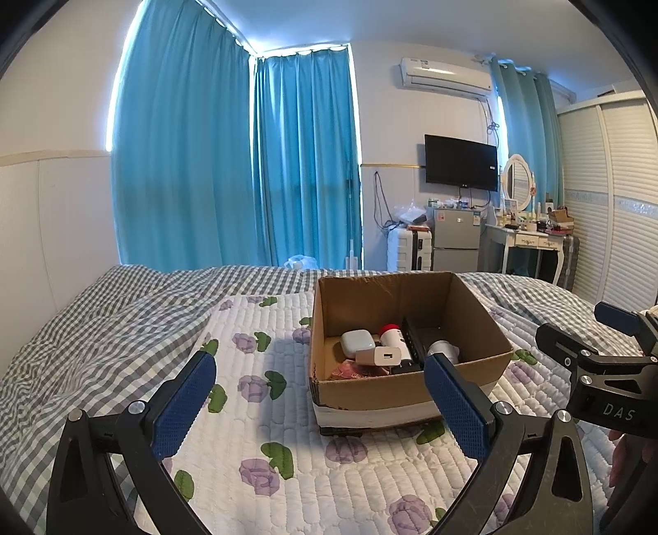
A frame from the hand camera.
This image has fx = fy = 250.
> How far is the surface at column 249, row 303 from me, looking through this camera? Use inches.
about 19.4 in
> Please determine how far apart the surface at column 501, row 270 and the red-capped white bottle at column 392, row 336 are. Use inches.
about 74.1 in
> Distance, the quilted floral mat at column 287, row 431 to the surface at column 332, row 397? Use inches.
about 3.4 in
